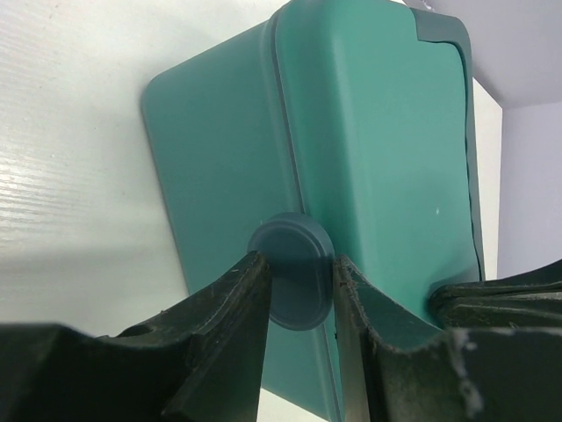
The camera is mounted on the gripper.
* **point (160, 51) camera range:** 10.0 inches
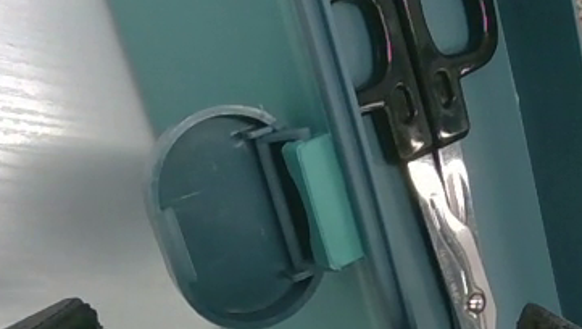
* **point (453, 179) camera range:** 7.1 inches
